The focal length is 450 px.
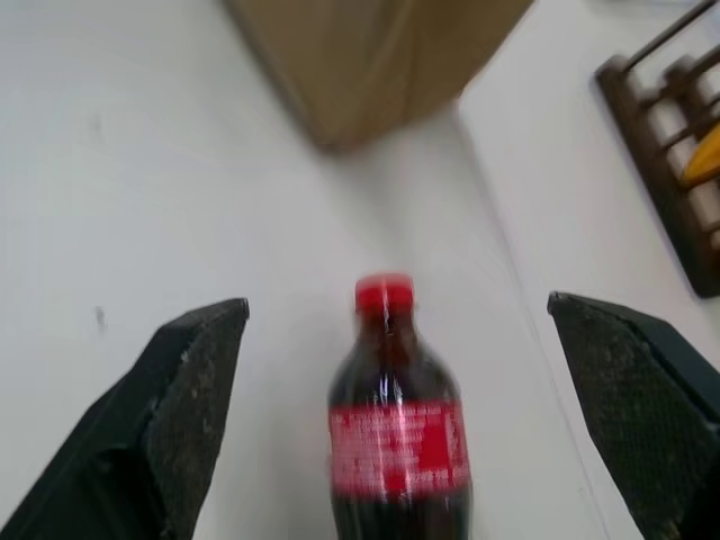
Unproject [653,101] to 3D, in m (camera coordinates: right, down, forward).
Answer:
(0.259, -0.147, 0.382)

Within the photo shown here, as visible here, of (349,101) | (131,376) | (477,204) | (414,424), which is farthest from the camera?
(477,204)

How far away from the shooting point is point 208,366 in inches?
3.11

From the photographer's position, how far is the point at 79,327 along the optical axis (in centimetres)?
18.6

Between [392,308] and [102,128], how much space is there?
0.548 feet

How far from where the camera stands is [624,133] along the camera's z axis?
0.378 metres

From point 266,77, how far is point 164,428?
0.798ft

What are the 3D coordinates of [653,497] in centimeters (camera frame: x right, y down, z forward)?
(4.7, 3.6, 6.9)

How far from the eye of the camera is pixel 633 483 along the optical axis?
74 millimetres

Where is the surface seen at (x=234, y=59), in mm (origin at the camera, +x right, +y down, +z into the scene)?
(-71, -123, 258)

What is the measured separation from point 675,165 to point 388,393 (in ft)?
1.166

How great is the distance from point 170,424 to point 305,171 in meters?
0.204

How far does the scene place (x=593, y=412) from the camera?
8.7cm

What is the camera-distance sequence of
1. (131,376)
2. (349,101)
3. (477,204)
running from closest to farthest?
(131,376), (349,101), (477,204)

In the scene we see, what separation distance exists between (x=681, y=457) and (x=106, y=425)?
0.081m

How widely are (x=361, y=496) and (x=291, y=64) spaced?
203mm

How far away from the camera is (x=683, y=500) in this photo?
63mm

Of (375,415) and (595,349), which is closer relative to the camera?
(595,349)

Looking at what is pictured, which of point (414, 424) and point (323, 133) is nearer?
point (414, 424)

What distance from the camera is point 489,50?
8.95 inches

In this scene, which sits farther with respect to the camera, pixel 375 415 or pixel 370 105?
pixel 370 105

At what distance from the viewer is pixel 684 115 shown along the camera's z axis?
1.314ft

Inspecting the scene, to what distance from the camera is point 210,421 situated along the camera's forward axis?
0.080 meters
